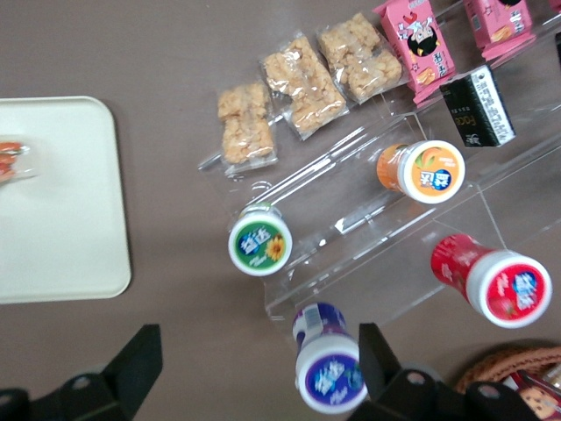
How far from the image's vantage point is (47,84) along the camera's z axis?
42.8 cm

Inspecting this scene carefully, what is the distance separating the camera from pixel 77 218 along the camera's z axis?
0.453m

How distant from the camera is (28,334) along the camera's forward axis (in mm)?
475

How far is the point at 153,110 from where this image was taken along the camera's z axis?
0.439m

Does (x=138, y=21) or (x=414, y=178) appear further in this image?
(x=138, y=21)

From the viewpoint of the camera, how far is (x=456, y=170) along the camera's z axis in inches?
11.49

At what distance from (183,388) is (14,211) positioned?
340 mm

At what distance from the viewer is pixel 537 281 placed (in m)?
0.243

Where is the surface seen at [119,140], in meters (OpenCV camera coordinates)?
(-0.217, -0.093, 0.443)

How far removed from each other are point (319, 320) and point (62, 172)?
386mm

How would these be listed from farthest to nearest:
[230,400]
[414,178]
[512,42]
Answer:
[230,400], [512,42], [414,178]

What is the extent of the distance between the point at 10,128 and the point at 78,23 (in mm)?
161

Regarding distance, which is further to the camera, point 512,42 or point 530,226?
point 530,226

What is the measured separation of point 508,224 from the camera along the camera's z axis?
0.472m

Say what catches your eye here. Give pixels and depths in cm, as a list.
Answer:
- blue gum (329, 368): 24.6 cm
- green gum (259, 246): 29.4 cm

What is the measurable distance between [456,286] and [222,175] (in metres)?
0.305

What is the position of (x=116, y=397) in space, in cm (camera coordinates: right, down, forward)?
(-5.2, 5.7, 10.3)

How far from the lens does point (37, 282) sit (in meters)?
0.463
